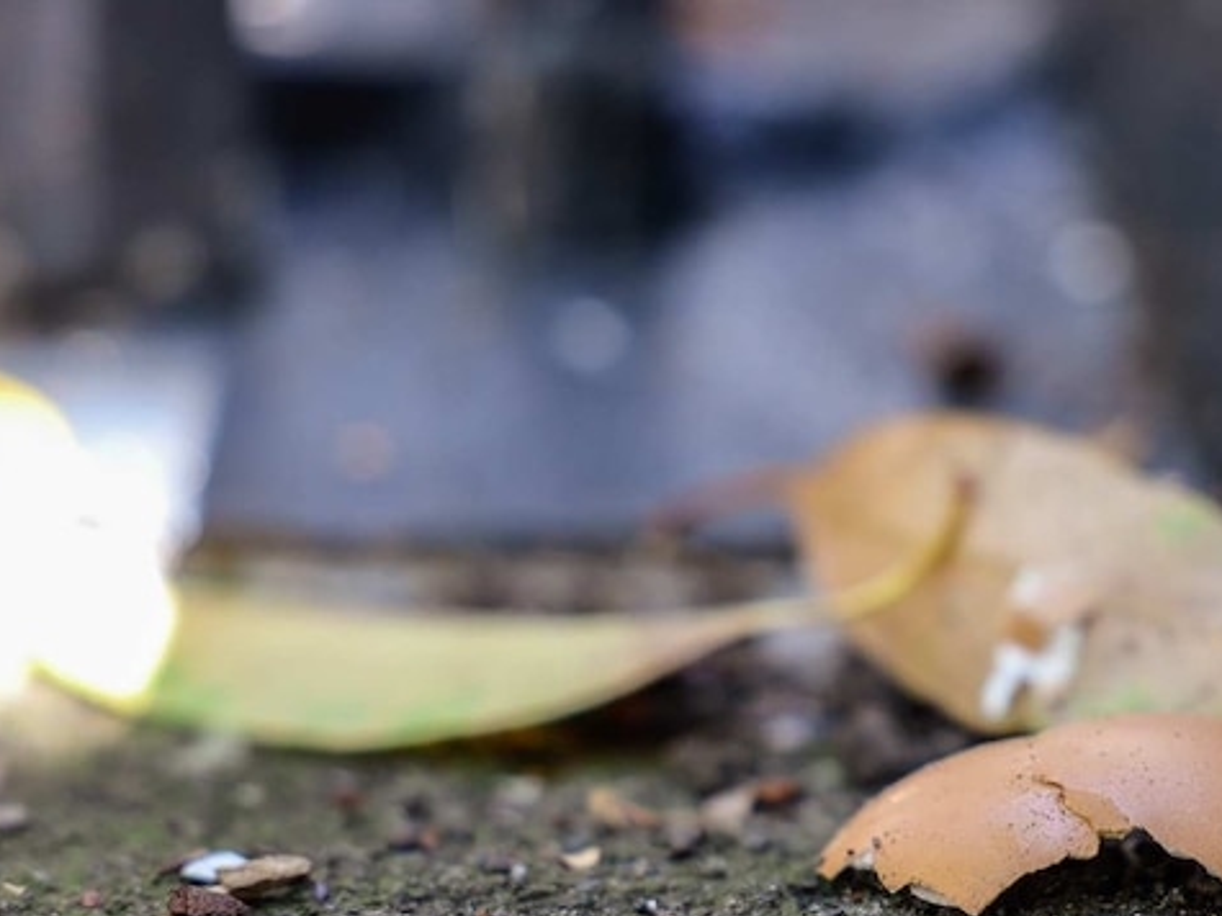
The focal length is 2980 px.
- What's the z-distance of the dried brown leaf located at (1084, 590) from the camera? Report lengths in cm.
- about 27.6 cm
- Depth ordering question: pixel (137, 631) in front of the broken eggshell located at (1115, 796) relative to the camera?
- nope
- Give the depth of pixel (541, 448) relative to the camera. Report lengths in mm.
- about 390 mm
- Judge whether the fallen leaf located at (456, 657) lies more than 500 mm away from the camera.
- nope
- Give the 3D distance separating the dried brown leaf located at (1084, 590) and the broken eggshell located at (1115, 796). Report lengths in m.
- about 0.054 m
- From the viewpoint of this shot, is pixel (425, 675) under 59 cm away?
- yep
